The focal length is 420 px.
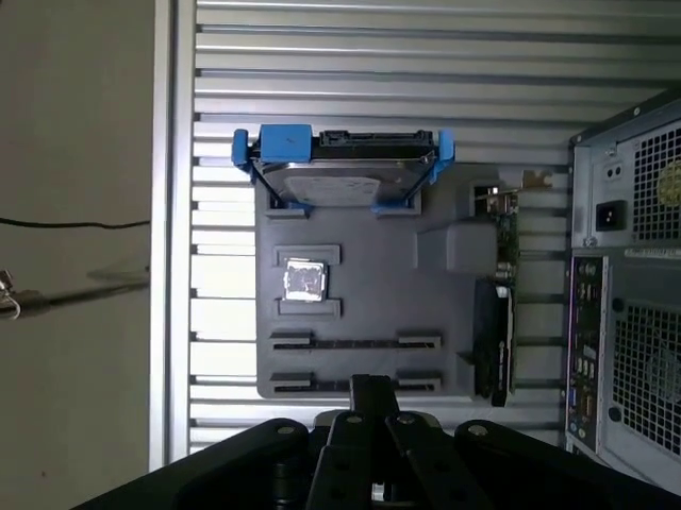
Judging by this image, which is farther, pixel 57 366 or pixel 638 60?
pixel 57 366

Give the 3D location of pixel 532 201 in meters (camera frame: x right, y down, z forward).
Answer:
(0.174, -0.053, 0.380)

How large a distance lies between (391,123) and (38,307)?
0.46 meters

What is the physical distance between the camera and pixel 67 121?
46.13 inches

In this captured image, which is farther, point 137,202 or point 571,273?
point 137,202

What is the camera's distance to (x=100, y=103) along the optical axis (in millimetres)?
1173

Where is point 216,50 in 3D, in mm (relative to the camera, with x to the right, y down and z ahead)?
(-112, -188, 376)

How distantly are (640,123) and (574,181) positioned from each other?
74 mm

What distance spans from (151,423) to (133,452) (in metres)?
1.01

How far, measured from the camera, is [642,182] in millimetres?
307

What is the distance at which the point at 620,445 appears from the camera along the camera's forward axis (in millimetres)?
302

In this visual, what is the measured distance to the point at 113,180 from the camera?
1180mm

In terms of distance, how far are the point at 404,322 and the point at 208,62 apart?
293 millimetres

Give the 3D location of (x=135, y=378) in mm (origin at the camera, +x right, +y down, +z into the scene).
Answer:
(-588, 342, 1194)

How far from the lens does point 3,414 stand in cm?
120.6

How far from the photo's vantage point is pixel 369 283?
372 millimetres

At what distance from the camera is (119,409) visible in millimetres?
1197

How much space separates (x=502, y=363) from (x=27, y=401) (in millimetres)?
1405

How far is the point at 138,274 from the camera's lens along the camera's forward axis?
46.71 inches

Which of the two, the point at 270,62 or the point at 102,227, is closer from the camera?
the point at 270,62

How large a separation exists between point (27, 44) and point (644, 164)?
4.893ft
